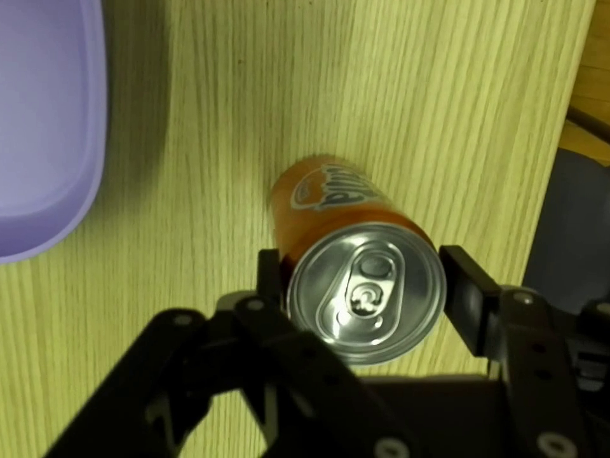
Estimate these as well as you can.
Prompt: Measured from the camera, is point (332, 406) farther than point (398, 29)?
Response: no

Prompt: Measured from the camera, is point (305, 217) farther than point (556, 424)?
Response: yes

Prompt: Measured from the camera, is point (393, 245) farther than point (588, 368)?
Response: yes

Prompt: Measure the straight-line distance from point (588, 368) to point (305, 217). [cm]
Response: 9.2 cm

Prompt: Camera distance of point (499, 260)? [cm]
Response: 27.6 cm

